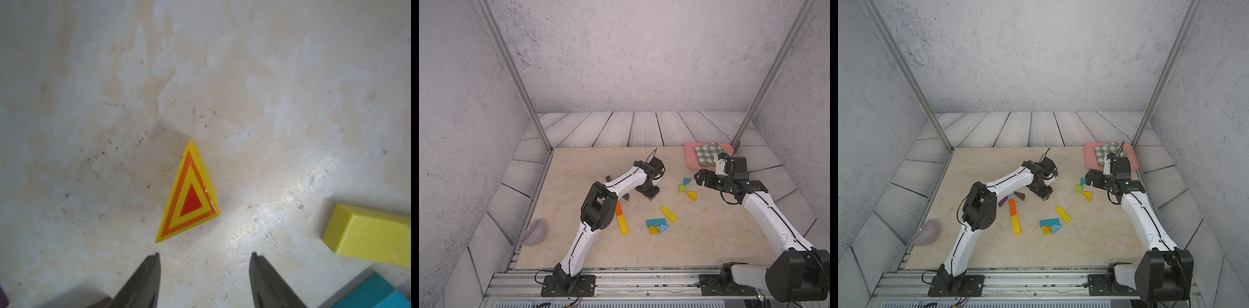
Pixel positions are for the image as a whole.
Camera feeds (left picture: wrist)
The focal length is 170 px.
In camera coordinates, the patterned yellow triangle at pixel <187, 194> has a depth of 8 centimeters.
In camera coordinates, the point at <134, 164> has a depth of 11 centimeters.
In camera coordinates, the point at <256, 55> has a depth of 10 centimeters.
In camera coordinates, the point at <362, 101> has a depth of 10 centimeters.
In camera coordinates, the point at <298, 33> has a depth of 9 centimeters.
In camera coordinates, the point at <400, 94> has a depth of 10 centimeters.
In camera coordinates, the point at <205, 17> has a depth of 9 centimeters.
